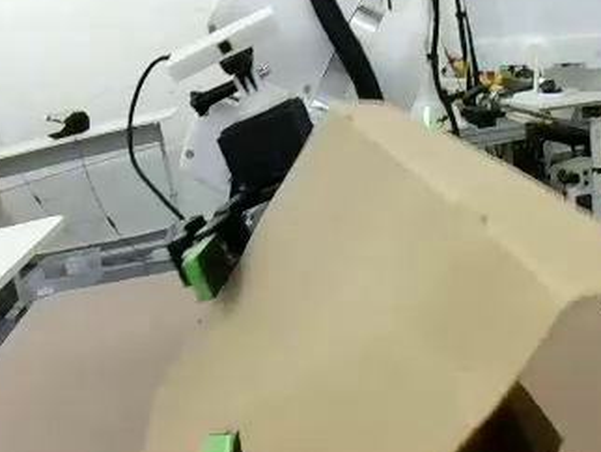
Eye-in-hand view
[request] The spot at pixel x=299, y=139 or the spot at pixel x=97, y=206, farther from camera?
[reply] The spot at pixel x=97, y=206
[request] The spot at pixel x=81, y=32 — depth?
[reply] 3.76 meters
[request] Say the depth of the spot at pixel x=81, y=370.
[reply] 0.59 meters
